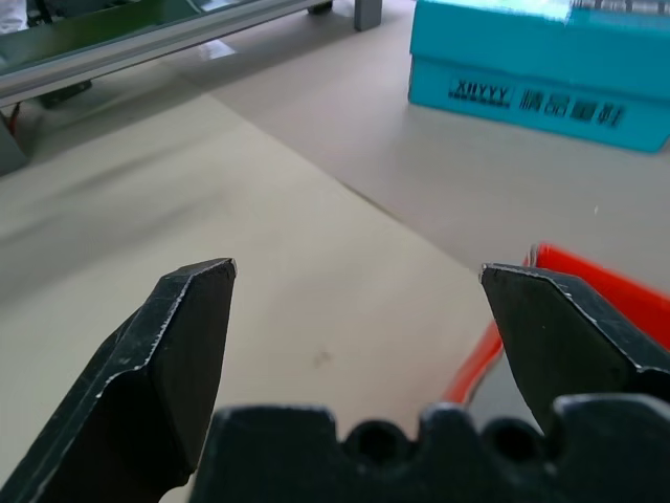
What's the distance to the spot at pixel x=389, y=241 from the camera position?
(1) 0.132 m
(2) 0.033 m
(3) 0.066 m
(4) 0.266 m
4
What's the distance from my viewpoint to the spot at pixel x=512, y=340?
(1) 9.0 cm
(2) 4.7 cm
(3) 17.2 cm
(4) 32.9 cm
1
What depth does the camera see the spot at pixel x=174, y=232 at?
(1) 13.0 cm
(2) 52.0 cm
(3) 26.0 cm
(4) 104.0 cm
3
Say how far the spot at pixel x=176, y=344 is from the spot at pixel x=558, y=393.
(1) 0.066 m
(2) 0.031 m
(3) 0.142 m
1
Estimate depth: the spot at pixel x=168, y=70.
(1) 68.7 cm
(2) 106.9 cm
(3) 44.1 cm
3
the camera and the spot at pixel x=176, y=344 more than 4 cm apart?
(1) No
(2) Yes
2
